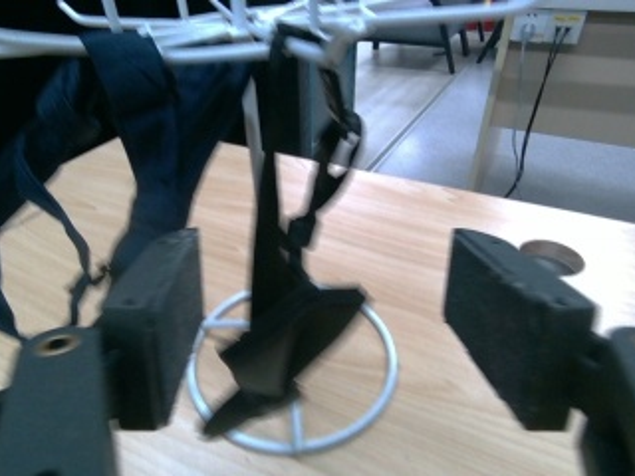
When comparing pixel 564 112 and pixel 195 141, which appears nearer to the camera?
pixel 195 141

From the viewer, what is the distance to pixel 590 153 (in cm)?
197.4

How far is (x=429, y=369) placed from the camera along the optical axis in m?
0.279

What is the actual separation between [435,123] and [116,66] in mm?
2332

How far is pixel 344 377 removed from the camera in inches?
10.72

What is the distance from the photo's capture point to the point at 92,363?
0.060 meters

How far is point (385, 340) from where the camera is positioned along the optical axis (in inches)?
11.54

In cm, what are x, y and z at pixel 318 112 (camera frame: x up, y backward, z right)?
(48.0, -164.6, 0.2)

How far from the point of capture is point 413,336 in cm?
30.1

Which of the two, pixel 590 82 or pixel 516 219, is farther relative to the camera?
pixel 590 82

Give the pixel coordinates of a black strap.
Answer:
(278, 298)

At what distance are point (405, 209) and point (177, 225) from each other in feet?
1.058

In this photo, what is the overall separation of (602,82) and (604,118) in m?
0.105

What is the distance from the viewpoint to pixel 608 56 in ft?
3.900

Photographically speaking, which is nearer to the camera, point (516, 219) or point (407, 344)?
point (407, 344)

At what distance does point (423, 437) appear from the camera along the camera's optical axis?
24.2 cm

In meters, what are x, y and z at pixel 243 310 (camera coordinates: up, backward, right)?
(-0.054, -0.319, -0.056)

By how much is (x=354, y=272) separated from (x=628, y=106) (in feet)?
4.182
